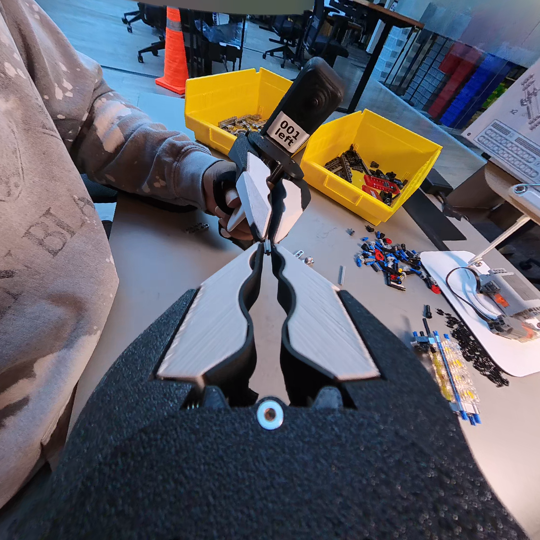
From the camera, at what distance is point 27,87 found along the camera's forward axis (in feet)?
0.61

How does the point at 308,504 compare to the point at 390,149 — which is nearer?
the point at 308,504

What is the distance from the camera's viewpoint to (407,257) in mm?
411

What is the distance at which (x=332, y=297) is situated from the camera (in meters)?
0.09

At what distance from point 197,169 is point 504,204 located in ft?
9.29

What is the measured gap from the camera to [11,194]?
17.1 centimetres

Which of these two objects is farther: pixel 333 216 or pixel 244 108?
pixel 244 108

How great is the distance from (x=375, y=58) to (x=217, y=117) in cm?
335.2

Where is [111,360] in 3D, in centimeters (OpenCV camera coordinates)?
(-15.3, 8.8, 21.9)

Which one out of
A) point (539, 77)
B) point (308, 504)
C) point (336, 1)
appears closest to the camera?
point (308, 504)

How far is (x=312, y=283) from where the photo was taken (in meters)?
0.10

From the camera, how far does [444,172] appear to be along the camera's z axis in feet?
8.67

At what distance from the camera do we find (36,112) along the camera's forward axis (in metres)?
0.19

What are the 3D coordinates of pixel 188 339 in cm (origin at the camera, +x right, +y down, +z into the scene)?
(-2.7, 2.3, 7.5)

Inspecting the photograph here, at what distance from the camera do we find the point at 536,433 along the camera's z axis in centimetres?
27.3

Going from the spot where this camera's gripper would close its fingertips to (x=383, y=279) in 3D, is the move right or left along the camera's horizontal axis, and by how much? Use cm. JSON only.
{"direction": "right", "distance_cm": 18.7}

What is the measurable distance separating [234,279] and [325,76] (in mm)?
211

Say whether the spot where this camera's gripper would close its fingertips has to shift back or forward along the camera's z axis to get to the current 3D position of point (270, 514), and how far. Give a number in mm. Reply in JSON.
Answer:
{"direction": "back", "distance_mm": 114}

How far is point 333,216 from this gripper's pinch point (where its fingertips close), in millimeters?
330

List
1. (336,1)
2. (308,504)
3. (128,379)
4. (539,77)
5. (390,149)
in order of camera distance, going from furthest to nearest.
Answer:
(336,1) > (390,149) > (539,77) > (128,379) > (308,504)

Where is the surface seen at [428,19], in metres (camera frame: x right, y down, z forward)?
(2.685, -4.243, 3.839)

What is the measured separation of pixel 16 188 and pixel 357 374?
0.26 m

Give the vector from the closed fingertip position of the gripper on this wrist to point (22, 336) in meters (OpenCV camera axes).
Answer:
(-0.185, 0.064, 0.017)

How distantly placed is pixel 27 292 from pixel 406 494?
0.26 m

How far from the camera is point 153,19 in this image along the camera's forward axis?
224.1 cm

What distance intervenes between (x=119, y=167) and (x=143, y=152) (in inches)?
1.63

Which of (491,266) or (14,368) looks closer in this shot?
(14,368)
